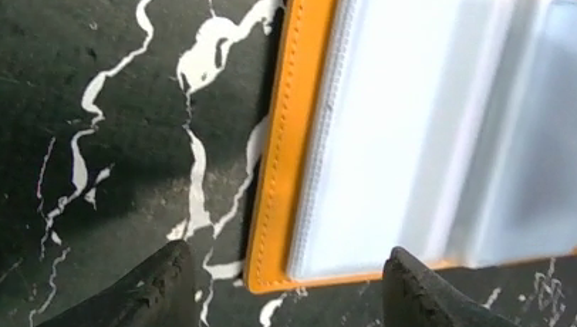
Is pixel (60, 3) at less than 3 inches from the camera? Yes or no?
no
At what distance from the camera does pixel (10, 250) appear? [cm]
The distance between the lens and pixel (10, 250) is 15.1 centimeters.
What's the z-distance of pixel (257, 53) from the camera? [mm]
The distance between the lens and pixel (257, 53) is 163 millimeters.
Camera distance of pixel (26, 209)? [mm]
Pixel (26, 209) has a depth from the camera of 150 millimeters.
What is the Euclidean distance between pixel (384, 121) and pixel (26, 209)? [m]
Measured point to point, pixel (384, 121) and pixel (26, 209) are 0.098 meters apart.
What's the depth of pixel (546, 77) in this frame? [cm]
The z-distance from the camera to pixel (546, 77) is 20.0 centimeters.
